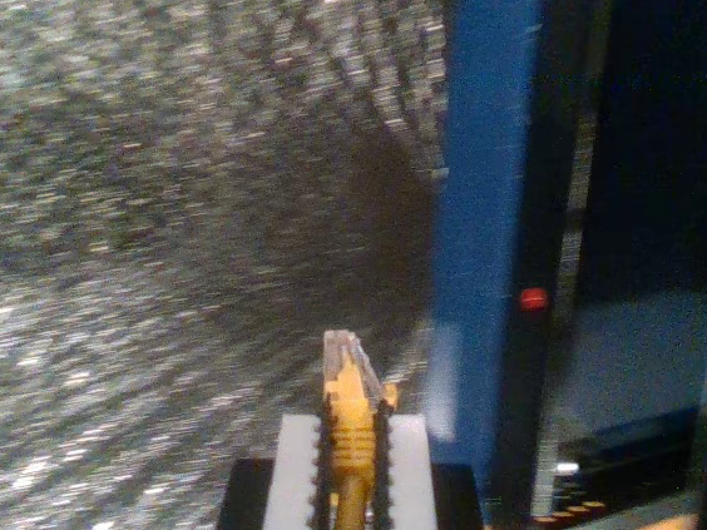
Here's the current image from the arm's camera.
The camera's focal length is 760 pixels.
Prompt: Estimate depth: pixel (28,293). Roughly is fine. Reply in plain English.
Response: Close to 274 mm.

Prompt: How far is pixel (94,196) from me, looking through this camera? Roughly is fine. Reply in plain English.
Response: Close to 278 mm.

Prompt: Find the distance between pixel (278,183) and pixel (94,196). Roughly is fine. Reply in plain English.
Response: Looks like 73 mm.

